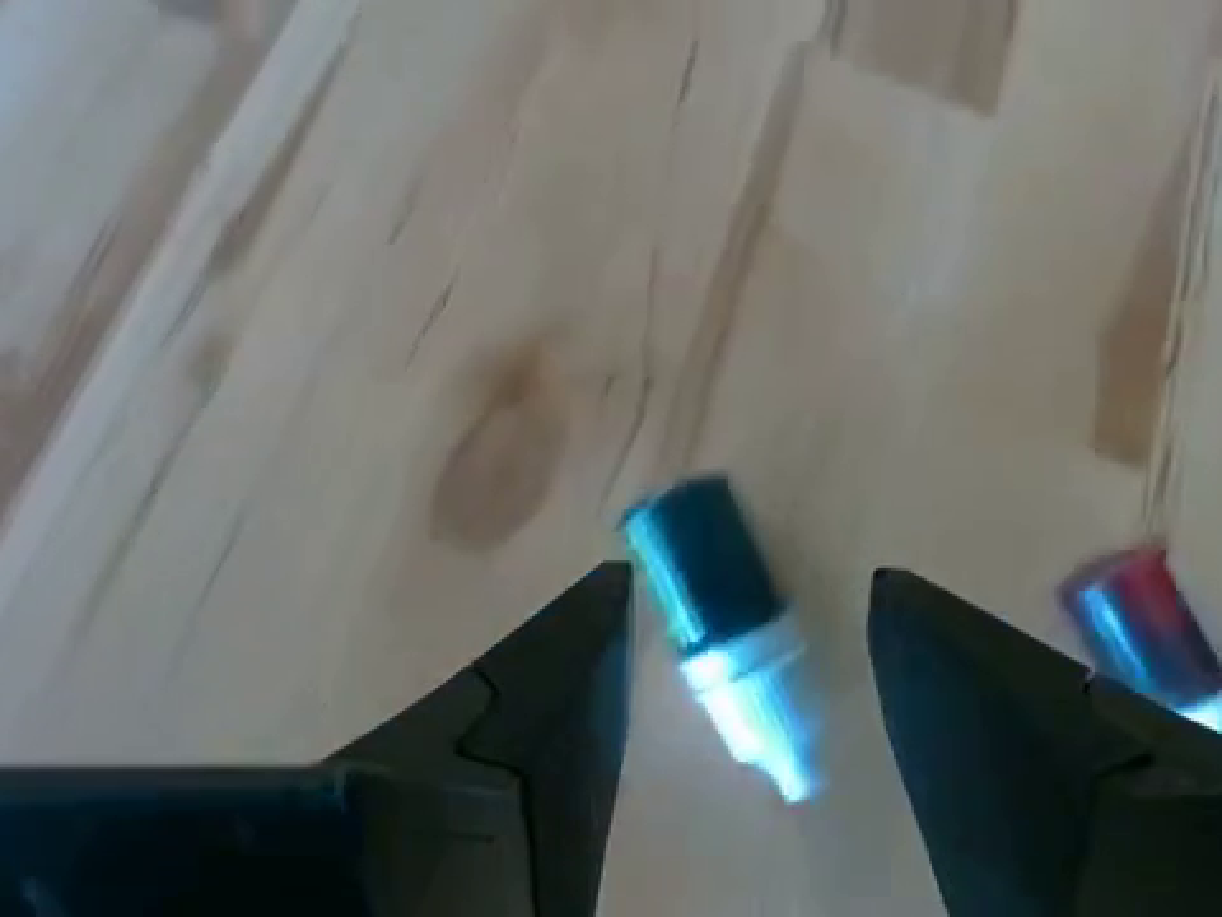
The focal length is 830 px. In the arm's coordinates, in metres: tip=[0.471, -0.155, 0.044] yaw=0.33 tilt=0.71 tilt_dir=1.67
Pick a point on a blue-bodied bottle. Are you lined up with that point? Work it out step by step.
Blue-bodied bottle: at (714, 574)
Where the gripper would land, going straight down: (741, 625)
Offset right in the picture ≈ -0.004 m
Offset up in the picture ≈ 0.007 m
Picture right, in the arm's axes = (cos(yaw), sin(yaw)) = (cos(0.33), sin(0.33)) = (0.946, 0.324)
Picture up, in the arm's axes = (-sin(yaw), cos(yaw)) = (-0.324, 0.946)
Move = offset right × picture right + offset up × picture up = -0.004 × (0.946, 0.324) + 0.007 × (-0.324, 0.946) = (-0.006, 0.005) m
Target = tip + move = (0.471, -0.155) + (-0.006, 0.005) = (0.465, -0.150) m
Distance to move = √((-0.006)² + 0.005²) = 0.008 m
Lined up (within 0.02 m)? 0.008 < 0.02, so yes
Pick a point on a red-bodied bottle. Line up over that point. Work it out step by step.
Red-bodied bottle: at (1139, 620)
Where the gripper would land, going straight down: (741, 625)
Offset right in the picture ≈ 0.065 m
Offset up in the picture ≈ 0.001 m
Picture right, in the arm's axes = (cos(yaw), sin(yaw)) = (cos(0.33), sin(0.33)) = (0.946, 0.324)
Picture up, in the arm's axes = (-sin(yaw), cos(yaw)) = (-0.324, 0.946)
Move = offset right × picture right + offset up × picture up = 0.065 × (0.946, 0.324) + 0.001 × (-0.324, 0.946) = (0.061, 0.022) m
Target = tip + move = (0.471, -0.155) + (0.061, 0.022) = (0.532, -0.133) m
Distance to move = √(0.061² + 0.022²) = 0.065 m
Lined up already (within 0.02 m)? 0.065 ≥ 0.02, so no
